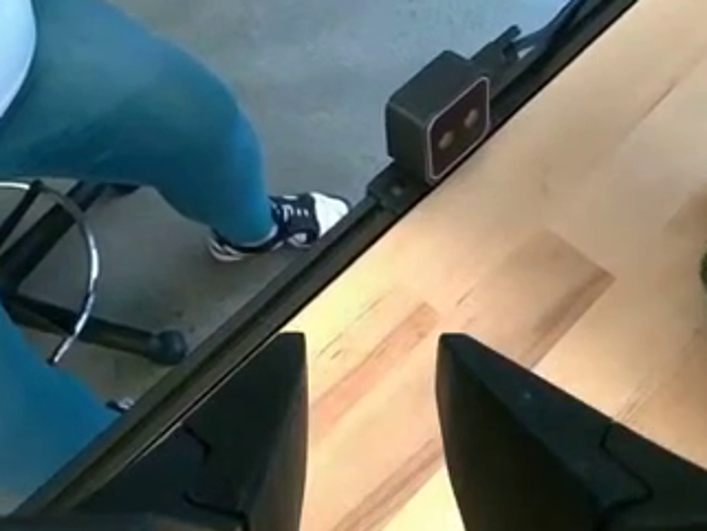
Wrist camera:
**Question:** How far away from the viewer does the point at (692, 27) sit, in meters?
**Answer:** 0.400m, roughly.

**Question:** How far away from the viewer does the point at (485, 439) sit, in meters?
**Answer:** 0.085m, roughly.

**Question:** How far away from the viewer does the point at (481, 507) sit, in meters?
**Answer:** 0.088m, roughly.

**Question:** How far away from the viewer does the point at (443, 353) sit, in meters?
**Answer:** 0.104m, roughly.

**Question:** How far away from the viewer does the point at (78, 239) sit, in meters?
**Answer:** 1.359m, roughly.

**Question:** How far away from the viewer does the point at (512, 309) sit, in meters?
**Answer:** 0.332m, roughly.

